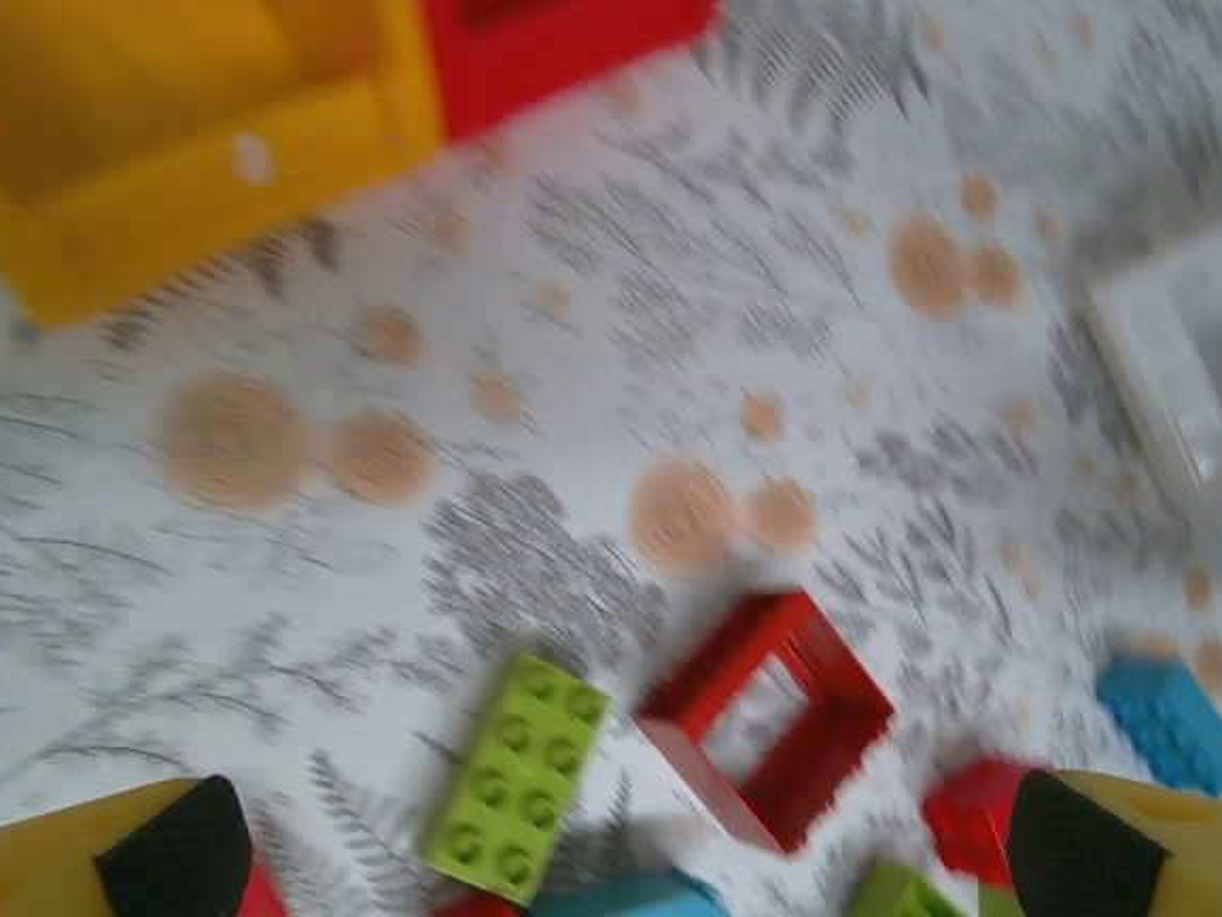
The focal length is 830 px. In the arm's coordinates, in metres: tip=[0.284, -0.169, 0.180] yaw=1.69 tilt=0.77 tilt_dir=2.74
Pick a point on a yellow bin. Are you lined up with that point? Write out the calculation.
Yellow bin: pixel (117, 139)
Spot straight below the gripper: (380, 734)
Offset right in the picture ≈ -0.081 m
Offset up in the picture ≈ 0.169 m
Picture right, in the arm's axes = (cos(yaw), sin(yaw)) = (cos(1.69), sin(1.69)) = (-0.119, 0.993)
Picture up, in the arm's axes = (-sin(yaw), cos(yaw)) = (-0.993, -0.119)
Move = offset right × picture right + offset up × picture up = -0.081 × (-0.119, 0.993) + 0.169 × (-0.993, -0.119) = (-0.158, -0.101) m
Target = tip + move = (0.284, -0.169) + (-0.158, -0.101) = (0.126, -0.270) m
Length of the move = √((-0.158)² + (-0.101)²) = 0.188 m
Lined up (within 0.02 m)? 0.188 ≥ 0.02, so no
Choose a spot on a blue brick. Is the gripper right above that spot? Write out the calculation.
Blue brick: pixel (1153, 699)
Spot straight below the gripper: (380, 734)
Offset right in the picture ≈ 0.308 m
Offset up in the picture ≈ 0.002 m
Picture right, in the arm's axes = (cos(yaw), sin(yaw)) = (cos(1.69), sin(1.69)) = (-0.119, 0.993)
Picture up, in the arm's axes = (-sin(yaw), cos(yaw)) = (-0.993, -0.119)
Move = offset right × picture right + offset up × picture up = 0.308 × (-0.119, 0.993) + 0.002 × (-0.993, -0.119) = (-0.039, 0.306) m
Target = tip + move = (0.284, -0.169) + (-0.039, 0.306) = (0.245, 0.137) m
Length of the move = √((-0.039)² + 0.306²) = 0.308 m
Lined up (within 0.02 m)? 0.308 ≥ 0.02, so no
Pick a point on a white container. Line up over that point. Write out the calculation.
White container: pixel (1210, 408)
Spot straight below the gripper: (380, 734)
Offset right in the picture ≈ 0.341 m
Offset up in the picture ≈ 0.126 m
Picture right, in the arm's axes = (cos(yaw), sin(yaw)) = (cos(1.69), sin(1.69)) = (-0.119, 0.993)
Picture up, in the arm's axes = (-sin(yaw), cos(yaw)) = (-0.993, -0.119)
Move = offset right × picture right + offset up × picture up = 0.341 × (-0.119, 0.993) + 0.126 × (-0.993, -0.119) = (-0.166, 0.324) m
Target = tip + move = (0.284, -0.169) + (-0.166, 0.324) = (0.118, 0.155) m
Length of the move = √((-0.166)² + 0.324²) = 0.364 m
Lined up before the move (within 0.02 m)? 0.364 ≥ 0.02, so no
